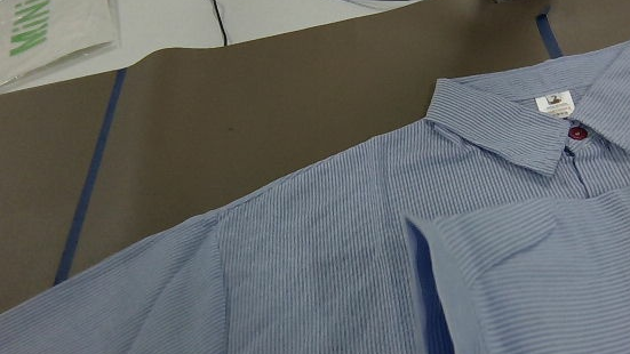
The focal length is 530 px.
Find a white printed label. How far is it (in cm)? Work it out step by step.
Location: (555, 104)
Opposite edges: (539, 108), (573, 103)
Size in the image = sqrt((573 - 539)**2 + (108 - 103)**2) = 34 px
Physical size ~ 2.5 cm
Distance from the camera = focal length * physical size / size in the image = 530 * 2.5 / 34 = 39.0 cm
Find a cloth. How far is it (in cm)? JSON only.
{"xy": [316, 353], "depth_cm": 31.4}
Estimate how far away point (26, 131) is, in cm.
49.6
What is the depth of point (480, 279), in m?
0.32
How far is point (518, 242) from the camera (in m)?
0.33
